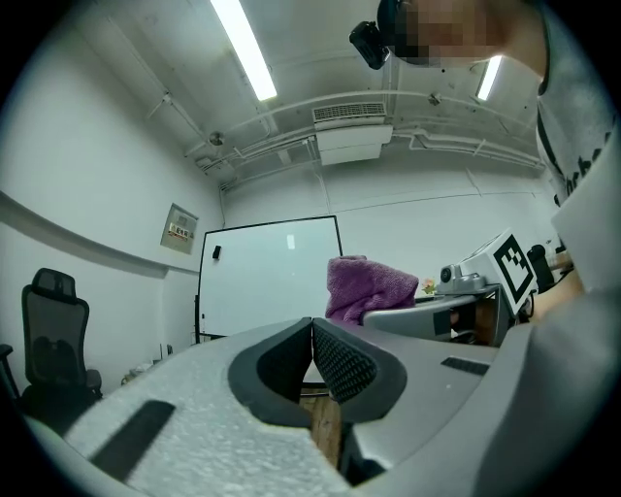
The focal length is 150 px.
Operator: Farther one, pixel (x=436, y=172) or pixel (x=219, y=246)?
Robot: Probably pixel (x=436, y=172).
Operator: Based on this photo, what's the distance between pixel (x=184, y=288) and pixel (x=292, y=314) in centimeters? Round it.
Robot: The distance is about 156 centimetres.
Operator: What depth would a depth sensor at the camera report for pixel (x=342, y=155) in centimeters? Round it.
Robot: About 188 centimetres from the camera.
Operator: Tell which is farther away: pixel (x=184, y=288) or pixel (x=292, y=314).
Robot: Farther: pixel (x=184, y=288)
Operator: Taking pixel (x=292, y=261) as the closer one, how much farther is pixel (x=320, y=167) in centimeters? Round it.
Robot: It's 112 centimetres deeper.
